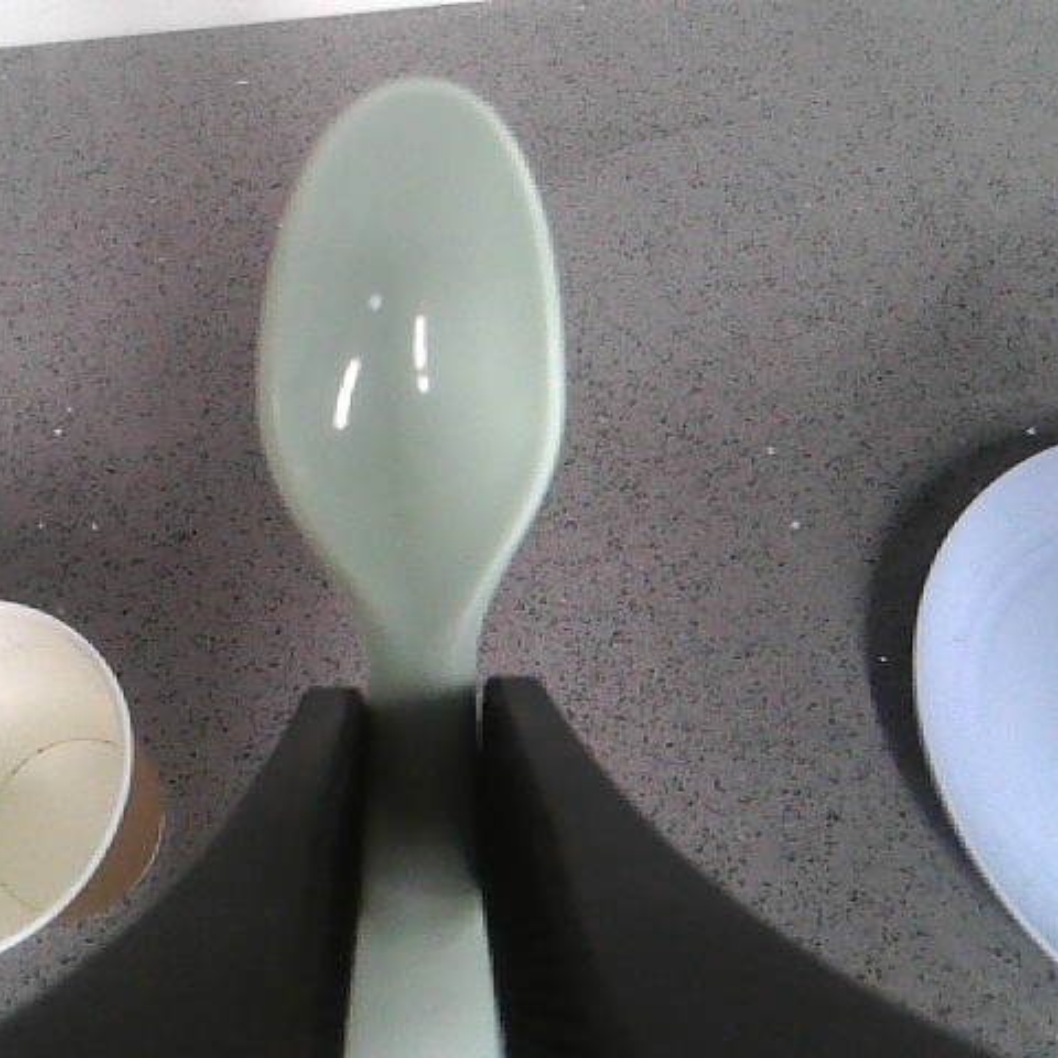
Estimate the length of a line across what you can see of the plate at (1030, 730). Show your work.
Physical size ≈ 17.0 cm
Opposite edges: (1030, 459), (1030, 933)
Size in the image = 933 - 459 = 474 px
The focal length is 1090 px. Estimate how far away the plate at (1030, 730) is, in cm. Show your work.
Depth = focal length * physical size / size in the image = 1090 * 17.0 / 474 = 39.1 cm
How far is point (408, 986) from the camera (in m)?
0.11
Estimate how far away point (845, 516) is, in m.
0.44
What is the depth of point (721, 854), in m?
0.38
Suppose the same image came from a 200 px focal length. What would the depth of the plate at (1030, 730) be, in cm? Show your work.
Depth = focal length * physical size / size in the image = 200 * 17.0 / 474 = 7.2 cm
